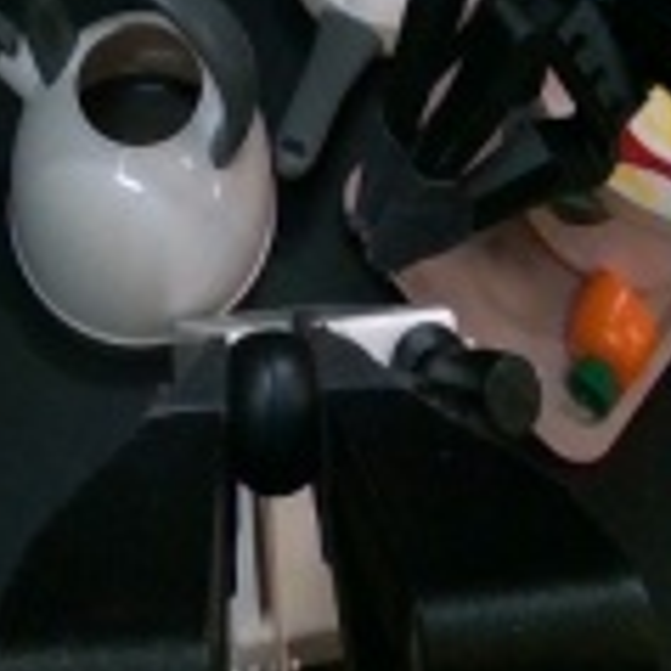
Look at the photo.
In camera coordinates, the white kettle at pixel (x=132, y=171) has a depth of 35 centimeters.
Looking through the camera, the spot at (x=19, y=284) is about 38 centimeters away.
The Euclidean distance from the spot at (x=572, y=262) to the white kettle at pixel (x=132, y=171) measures 20 centimeters.
